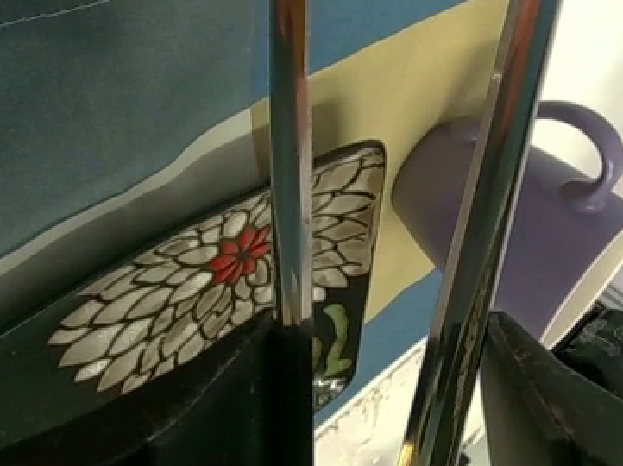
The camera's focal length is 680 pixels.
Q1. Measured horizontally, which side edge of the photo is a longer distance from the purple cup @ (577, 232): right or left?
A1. left

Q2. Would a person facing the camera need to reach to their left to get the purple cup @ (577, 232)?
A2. yes

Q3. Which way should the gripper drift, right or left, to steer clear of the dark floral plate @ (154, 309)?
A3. right

